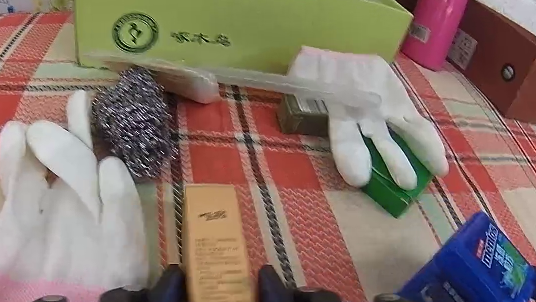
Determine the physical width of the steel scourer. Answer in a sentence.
The real-world width of the steel scourer is close to 47 mm.

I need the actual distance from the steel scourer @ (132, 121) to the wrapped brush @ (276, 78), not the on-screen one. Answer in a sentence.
The segment joining the steel scourer and the wrapped brush has a length of 118 mm.

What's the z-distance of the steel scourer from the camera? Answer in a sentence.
The distance from the camera to the steel scourer is 191 mm.

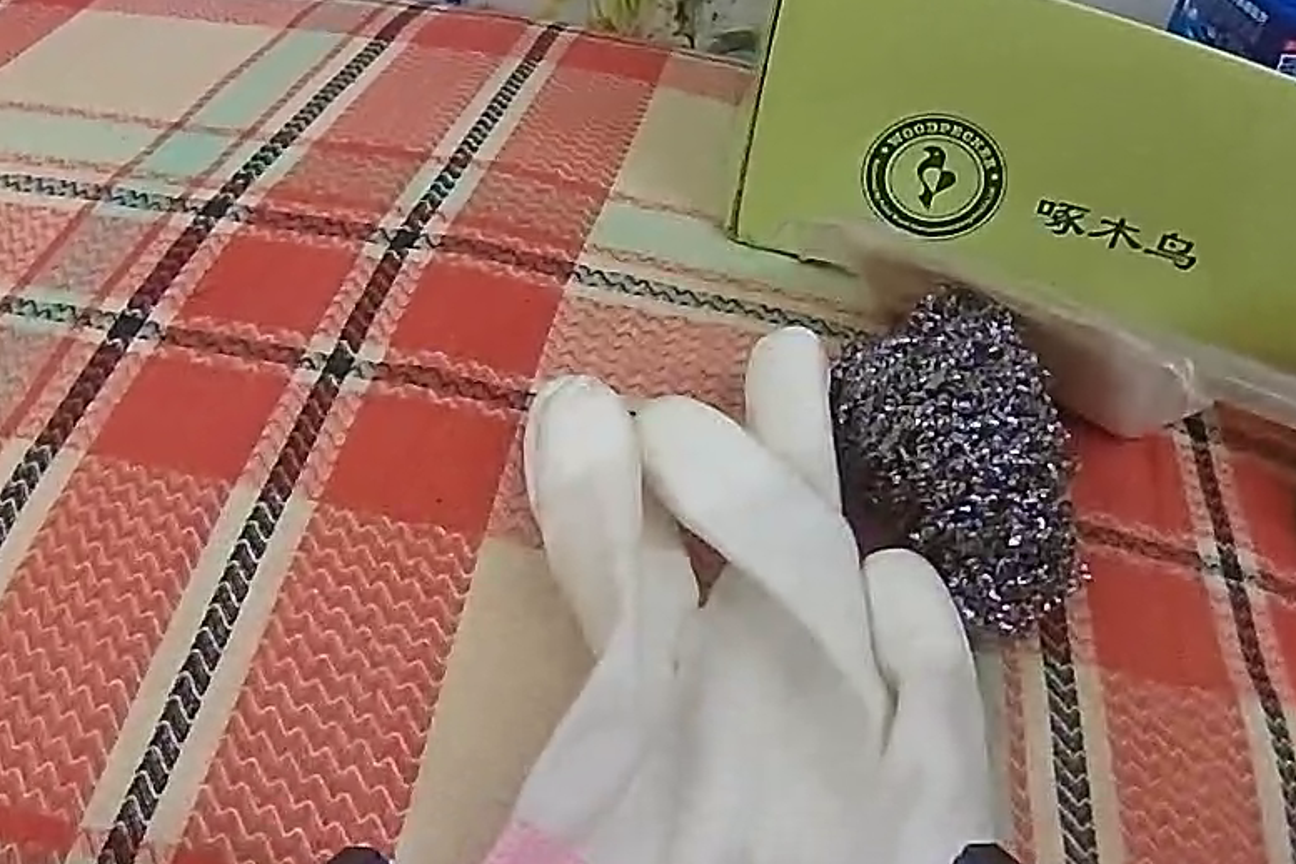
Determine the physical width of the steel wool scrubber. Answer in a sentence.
The real-world width of the steel wool scrubber is close to 44 mm.

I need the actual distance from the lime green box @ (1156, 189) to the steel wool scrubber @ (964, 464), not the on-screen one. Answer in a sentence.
The segment joining the lime green box and the steel wool scrubber has a length of 123 mm.

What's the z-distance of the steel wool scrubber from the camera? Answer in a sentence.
The distance from the camera to the steel wool scrubber is 219 mm.

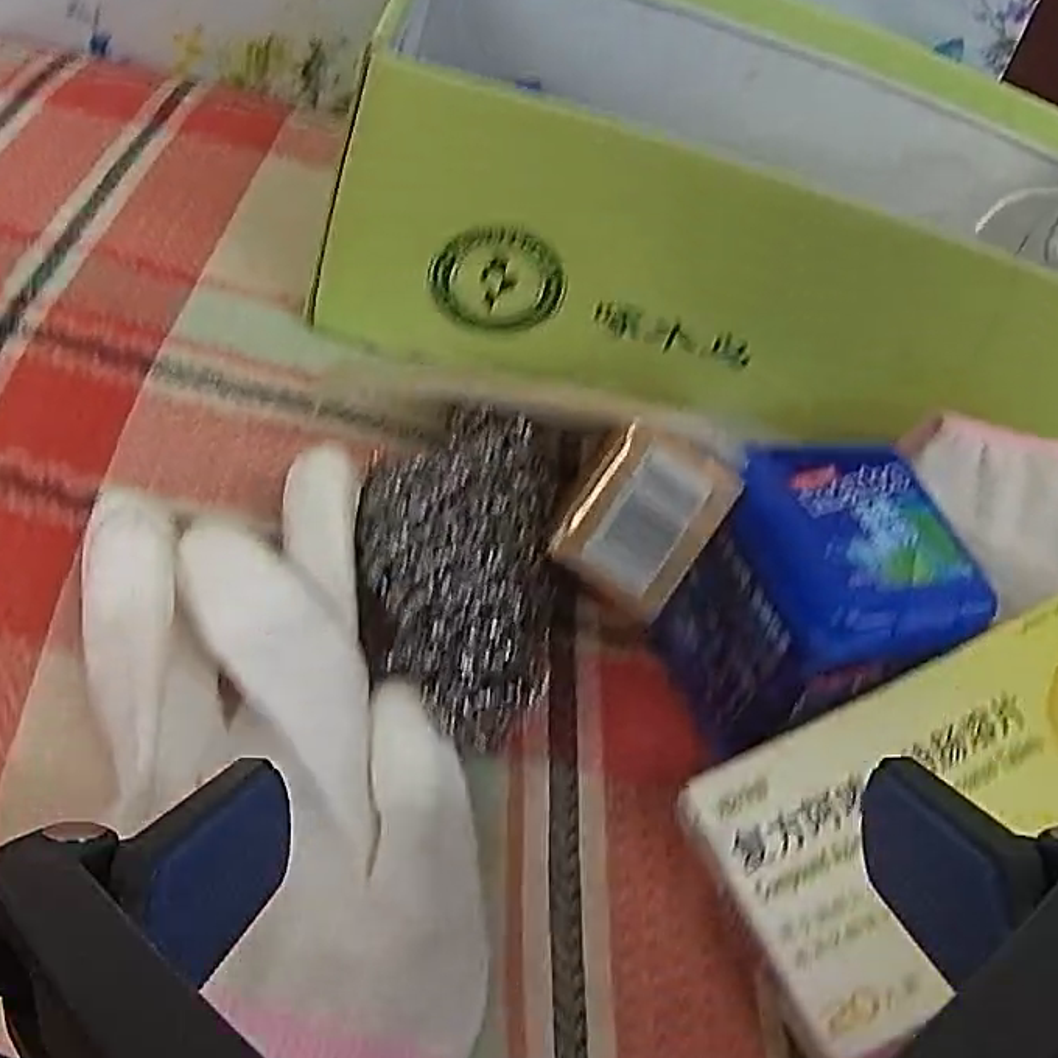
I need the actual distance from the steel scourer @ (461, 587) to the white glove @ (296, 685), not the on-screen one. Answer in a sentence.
The segment joining the steel scourer and the white glove has a length of 38 mm.

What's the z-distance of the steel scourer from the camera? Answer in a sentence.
The distance from the camera to the steel scourer is 227 mm.

